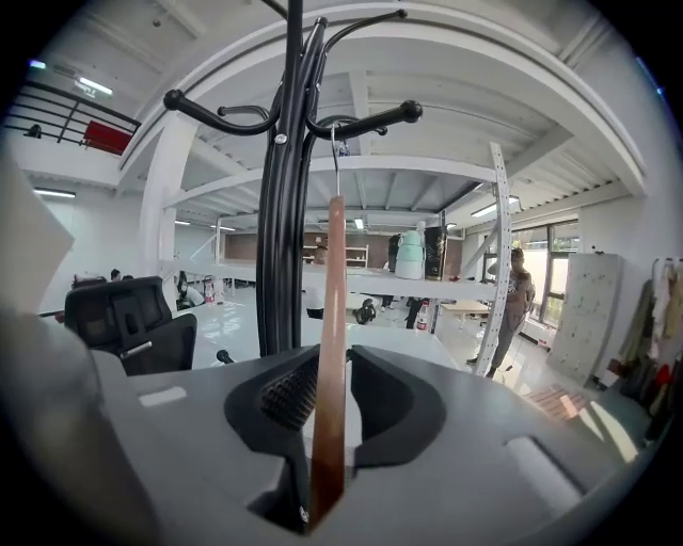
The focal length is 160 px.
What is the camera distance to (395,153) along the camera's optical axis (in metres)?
1.708

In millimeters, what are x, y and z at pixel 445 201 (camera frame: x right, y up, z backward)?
(592, 380, -782)

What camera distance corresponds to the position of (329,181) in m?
0.674

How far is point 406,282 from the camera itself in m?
0.457

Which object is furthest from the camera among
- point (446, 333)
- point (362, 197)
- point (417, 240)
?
point (446, 333)

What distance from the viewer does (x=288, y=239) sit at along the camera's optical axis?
0.156 meters

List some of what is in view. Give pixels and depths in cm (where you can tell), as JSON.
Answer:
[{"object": "wooden clothes hanger", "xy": [329, 319]}, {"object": "peg", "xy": [374, 118], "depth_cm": 12.2}]

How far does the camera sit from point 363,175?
0.615 metres

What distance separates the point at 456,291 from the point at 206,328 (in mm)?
1307

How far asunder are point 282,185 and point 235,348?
2.984ft

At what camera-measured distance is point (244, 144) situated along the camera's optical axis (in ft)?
5.061

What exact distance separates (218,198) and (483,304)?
160.66 inches

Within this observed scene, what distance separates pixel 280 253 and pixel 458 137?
85.39 inches

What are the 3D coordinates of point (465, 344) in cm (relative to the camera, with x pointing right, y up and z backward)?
(233.4, -144.5, -240.6)

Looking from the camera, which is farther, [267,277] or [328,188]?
[328,188]

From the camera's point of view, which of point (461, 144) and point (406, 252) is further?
point (461, 144)

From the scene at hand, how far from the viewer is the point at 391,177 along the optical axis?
0.613 m

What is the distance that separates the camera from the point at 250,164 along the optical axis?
2.028 metres
